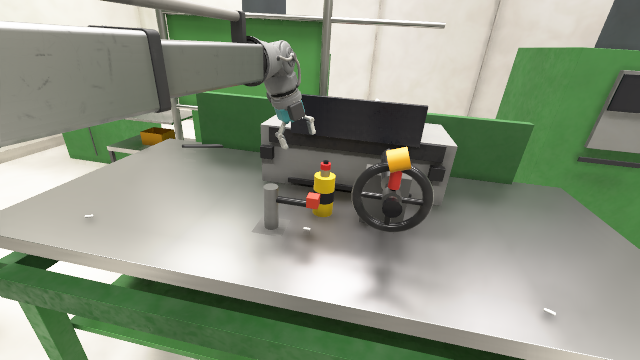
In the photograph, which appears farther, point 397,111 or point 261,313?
point 261,313

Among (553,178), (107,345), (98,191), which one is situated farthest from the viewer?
(553,178)

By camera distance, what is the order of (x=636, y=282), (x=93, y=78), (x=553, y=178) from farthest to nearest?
(x=553, y=178), (x=636, y=282), (x=93, y=78)

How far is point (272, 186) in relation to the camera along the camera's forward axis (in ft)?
2.785

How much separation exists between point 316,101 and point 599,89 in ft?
5.814

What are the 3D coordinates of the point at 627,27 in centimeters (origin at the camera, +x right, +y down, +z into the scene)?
(188.4, -93.4, 174.8)

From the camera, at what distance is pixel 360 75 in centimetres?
432.1

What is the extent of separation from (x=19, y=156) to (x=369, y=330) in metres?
4.306

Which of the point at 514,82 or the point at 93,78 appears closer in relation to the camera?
the point at 93,78

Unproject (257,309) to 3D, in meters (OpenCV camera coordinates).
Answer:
(-0.260, 0.539, 1.187)

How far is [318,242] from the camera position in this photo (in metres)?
0.846

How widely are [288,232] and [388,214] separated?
34.9 centimetres

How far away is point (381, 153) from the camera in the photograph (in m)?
1.028

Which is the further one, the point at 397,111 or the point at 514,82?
the point at 514,82

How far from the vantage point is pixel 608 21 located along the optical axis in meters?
1.854

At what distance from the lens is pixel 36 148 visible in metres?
3.424

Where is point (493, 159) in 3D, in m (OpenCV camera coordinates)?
(0.778, -0.092, 1.280)

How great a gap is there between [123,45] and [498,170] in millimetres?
1436

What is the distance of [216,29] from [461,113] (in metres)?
3.763

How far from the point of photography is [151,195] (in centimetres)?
103.4

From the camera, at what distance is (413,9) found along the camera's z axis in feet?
12.627

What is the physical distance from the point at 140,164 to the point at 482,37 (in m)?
4.337

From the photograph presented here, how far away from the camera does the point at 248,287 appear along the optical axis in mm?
682
